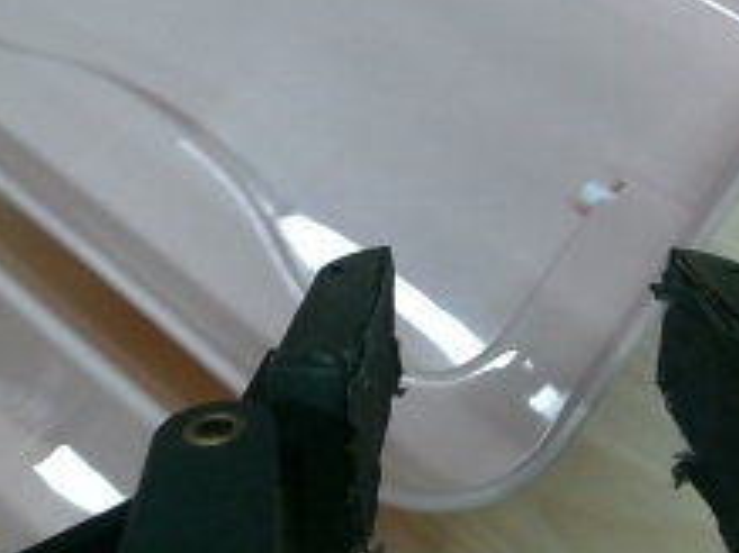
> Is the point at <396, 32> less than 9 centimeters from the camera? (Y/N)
N.
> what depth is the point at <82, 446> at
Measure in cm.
25.9 centimeters.
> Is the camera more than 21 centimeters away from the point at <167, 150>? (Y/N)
N.
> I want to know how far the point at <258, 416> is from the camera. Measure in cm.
7.2 centimeters.
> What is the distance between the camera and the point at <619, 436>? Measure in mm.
227 millimeters.
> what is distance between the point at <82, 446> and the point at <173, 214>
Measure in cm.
13.7 centimeters.
